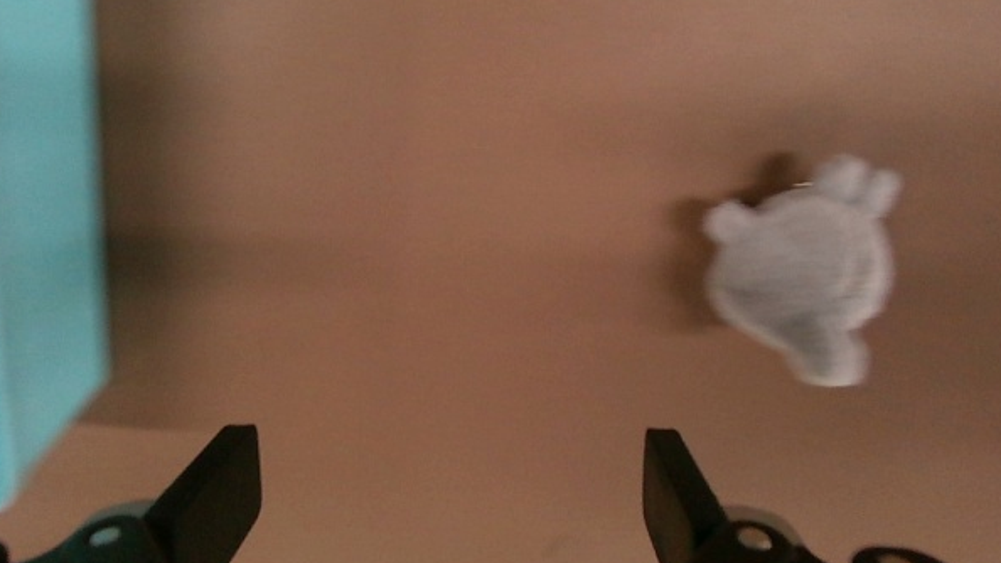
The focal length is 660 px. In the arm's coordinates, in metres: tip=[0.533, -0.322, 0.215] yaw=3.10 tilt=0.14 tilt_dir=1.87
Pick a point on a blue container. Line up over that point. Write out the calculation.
Blue container: at (27, 353)
Going straight down, the gripper lands at: (455, 244)
Offset right in the picture: about -0.204 m
Offset up in the picture: about -0.029 m
Picture right, in the arm's axes = (cos(yaw), sin(yaw)) = (cos(3.10), sin(3.10)) = (-0.999, 0.042)
Picture up, in the arm's axes = (-sin(yaw), cos(yaw)) = (-0.042, -0.999)
Move = offset right * picture right + offset up * picture up = -0.204 * (-0.999, 0.042) + (-0.029) * (-0.042, -0.999) = (0.205, 0.020) m
Goal = tip + move = (0.533, -0.322) + (0.205, 0.020) = (0.738, -0.302) m
Distance to move = sqrt(0.205^2 + 0.020^2) = 0.206 m
Lined up before the move (within 0.02 m)? 0.206 >= 0.02, so no
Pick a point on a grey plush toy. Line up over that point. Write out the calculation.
Grey plush toy: at (799, 273)
Going straight down, the gripper lands at: (455, 244)
Offset right in the picture: about 0.177 m
Offset up in the picture: about -0.009 m
Picture right, in the arm's axes = (cos(yaw), sin(yaw)) = (cos(3.10), sin(3.10)) = (-0.999, 0.042)
Picture up, in the arm's axes = (-sin(yaw), cos(yaw)) = (-0.042, -0.999)
Move = offset right * picture right + offset up * picture up = 0.177 * (-0.999, 0.042) + (-0.009) * (-0.042, -0.999) = (-0.176, 0.016) m
Goal = tip + move = (0.533, -0.322) + (-0.176, 0.016) = (0.357, -0.306) m
Distance to move = sqrt((-0.176)^2 + 0.016^2) = 0.177 m
Lined up before the move (within 0.02 m)? 0.177 >= 0.02, so no
